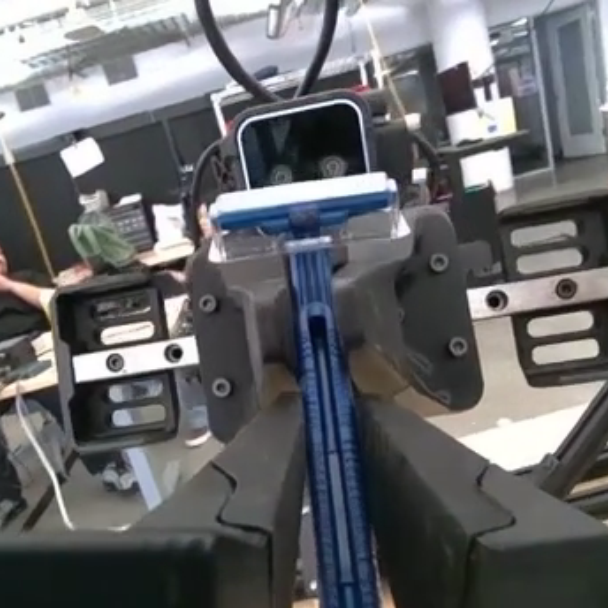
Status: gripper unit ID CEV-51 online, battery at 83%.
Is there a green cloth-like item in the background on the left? Yes, there is.
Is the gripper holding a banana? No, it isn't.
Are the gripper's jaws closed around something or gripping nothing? The jaws are closed around an object.
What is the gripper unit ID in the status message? CEV-51
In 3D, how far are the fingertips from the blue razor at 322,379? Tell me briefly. 12mm, roughly.
